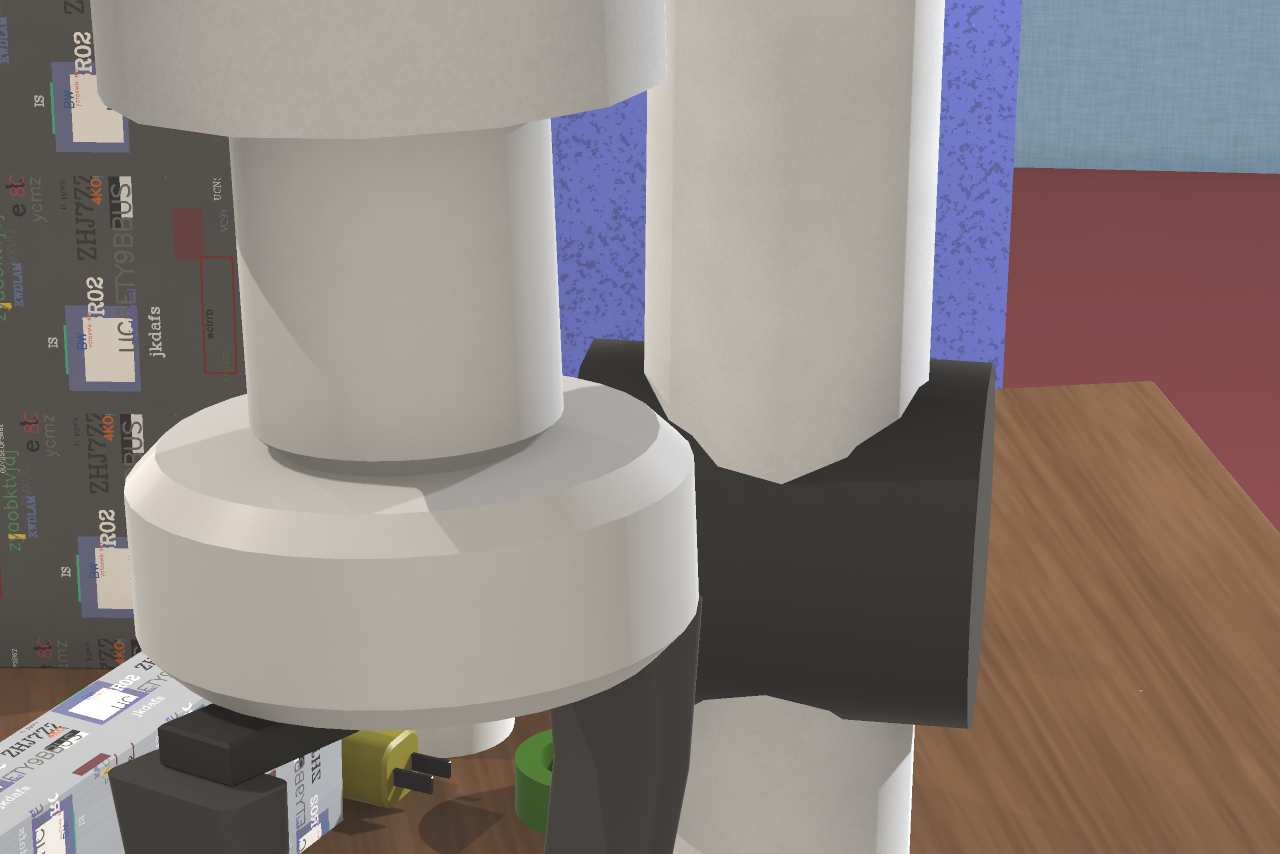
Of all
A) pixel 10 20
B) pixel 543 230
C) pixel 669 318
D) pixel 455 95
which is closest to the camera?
pixel 455 95

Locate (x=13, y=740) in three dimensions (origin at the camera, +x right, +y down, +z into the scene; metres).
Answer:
(-0.190, 0.095, 1.076)

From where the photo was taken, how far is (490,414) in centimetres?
46.1

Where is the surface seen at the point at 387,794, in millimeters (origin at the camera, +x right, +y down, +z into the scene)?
(-86, 125, 1203)

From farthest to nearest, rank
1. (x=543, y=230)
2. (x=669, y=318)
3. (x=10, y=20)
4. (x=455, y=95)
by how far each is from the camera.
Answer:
(x=10, y=20) > (x=669, y=318) > (x=543, y=230) > (x=455, y=95)

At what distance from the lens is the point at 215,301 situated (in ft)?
4.110

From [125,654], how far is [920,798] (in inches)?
11.87

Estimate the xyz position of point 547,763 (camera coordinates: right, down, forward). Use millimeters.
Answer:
(-32, 115, 1215)

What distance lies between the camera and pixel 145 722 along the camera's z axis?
3.571 ft

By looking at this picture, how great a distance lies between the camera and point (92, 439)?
4.177 ft

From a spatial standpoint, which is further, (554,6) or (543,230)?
(543,230)

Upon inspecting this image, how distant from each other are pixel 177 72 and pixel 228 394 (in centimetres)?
83.4

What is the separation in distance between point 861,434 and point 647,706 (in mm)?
387

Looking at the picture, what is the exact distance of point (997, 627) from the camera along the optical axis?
134.8 centimetres

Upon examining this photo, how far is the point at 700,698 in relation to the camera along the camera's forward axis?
924 millimetres

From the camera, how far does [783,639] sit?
90.1 cm

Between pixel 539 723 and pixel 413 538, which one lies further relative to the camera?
pixel 539 723

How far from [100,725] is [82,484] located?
20.9cm

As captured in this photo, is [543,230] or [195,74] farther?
[543,230]

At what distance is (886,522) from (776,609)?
3.6cm

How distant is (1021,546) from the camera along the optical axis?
1.419 m

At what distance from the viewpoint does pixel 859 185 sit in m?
0.870

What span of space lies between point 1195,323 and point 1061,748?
249.8 centimetres
